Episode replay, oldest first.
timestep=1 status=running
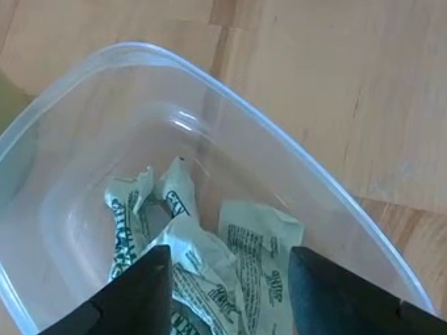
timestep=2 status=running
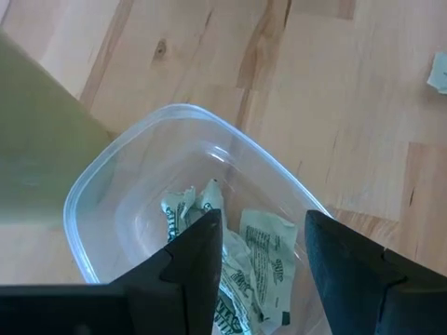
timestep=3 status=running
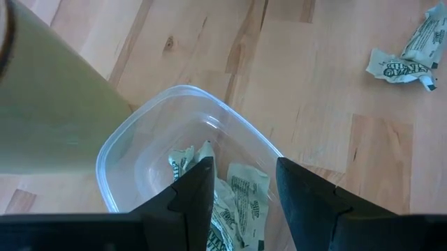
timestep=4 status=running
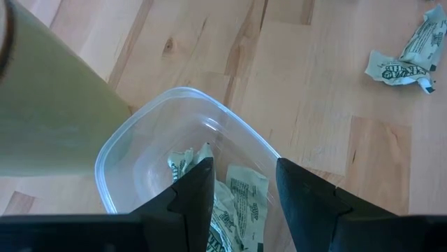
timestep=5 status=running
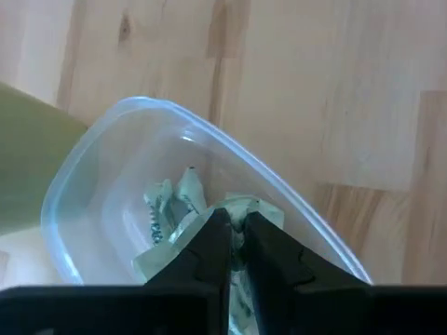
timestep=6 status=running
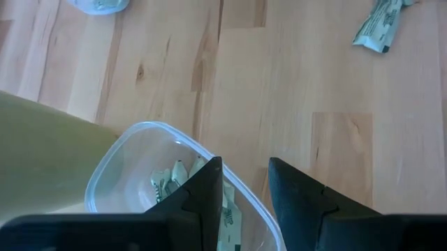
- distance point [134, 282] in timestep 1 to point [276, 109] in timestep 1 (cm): 11.6
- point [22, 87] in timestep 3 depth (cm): 9.4
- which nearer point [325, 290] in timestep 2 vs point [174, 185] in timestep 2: point [325, 290] in timestep 2
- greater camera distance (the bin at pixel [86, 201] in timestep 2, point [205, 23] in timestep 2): point [205, 23] in timestep 2
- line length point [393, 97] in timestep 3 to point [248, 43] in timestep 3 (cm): 12.7
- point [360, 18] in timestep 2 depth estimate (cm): 19.7
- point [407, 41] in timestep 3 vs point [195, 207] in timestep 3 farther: point [407, 41] in timestep 3
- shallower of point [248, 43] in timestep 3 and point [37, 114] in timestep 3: point [37, 114] in timestep 3
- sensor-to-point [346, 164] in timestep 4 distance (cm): 16.8
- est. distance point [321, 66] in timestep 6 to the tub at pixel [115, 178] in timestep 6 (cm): 21.1
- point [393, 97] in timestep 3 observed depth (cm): 17.7
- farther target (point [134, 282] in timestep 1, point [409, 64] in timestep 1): point [409, 64] in timestep 1
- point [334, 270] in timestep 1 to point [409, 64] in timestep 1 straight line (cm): 12.0
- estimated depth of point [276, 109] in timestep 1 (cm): 18.0
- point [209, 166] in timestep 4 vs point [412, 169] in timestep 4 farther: point [412, 169] in timestep 4
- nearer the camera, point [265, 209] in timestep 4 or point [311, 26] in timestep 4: point [265, 209] in timestep 4
